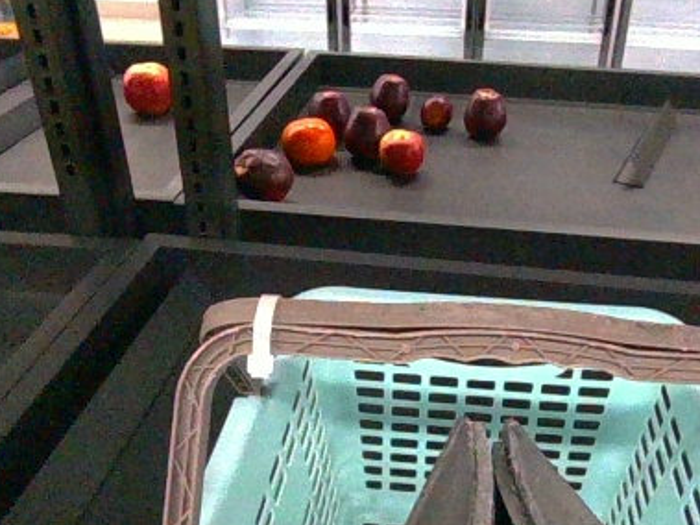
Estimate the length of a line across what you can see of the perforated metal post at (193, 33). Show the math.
Real size ≈ 5.4 cm
Edge pixels: (165, 37), (218, 31)
Size in the image = √((218 − 165)² + (37 − 31)²) = 53 px
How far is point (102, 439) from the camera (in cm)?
63.8
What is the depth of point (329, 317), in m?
0.31
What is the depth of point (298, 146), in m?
1.18
